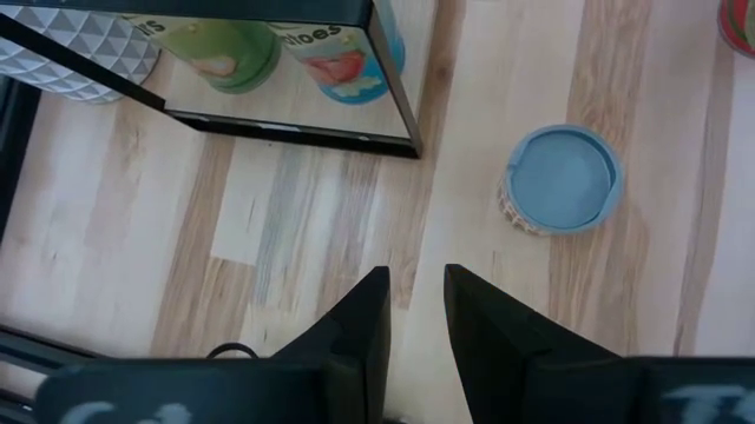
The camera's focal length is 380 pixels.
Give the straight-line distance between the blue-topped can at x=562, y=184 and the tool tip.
about 160 millimetres
